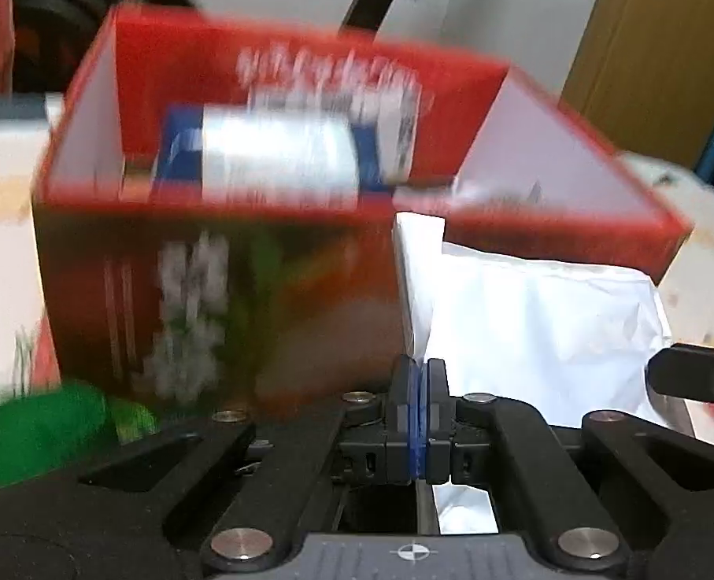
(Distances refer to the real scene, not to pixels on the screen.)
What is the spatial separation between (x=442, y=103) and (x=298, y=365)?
265 millimetres

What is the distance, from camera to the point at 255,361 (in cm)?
25.2

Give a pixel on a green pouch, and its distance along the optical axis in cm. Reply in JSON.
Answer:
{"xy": [41, 432], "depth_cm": 19.6}

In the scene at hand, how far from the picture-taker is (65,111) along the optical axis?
0.744 feet

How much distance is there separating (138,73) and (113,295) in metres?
0.22

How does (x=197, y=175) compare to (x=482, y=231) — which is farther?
(x=197, y=175)

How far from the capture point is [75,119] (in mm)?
236

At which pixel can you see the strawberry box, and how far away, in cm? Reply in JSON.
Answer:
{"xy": [238, 298], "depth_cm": 22.6}

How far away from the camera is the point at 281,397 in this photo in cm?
27.2

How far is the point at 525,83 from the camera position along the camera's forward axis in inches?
16.22

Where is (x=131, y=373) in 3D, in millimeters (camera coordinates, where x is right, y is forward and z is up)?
(-97, 240, -37)

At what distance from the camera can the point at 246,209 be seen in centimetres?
20.0

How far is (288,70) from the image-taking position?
0.39 m

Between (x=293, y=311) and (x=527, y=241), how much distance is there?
0.10m

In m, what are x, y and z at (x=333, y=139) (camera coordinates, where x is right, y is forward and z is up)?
(-0.015, 0.349, 0.091)

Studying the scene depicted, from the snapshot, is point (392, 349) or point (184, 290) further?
point (392, 349)

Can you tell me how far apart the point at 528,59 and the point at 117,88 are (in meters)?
0.81

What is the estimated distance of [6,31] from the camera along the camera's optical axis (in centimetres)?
69.5

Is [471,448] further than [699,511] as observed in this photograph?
Yes
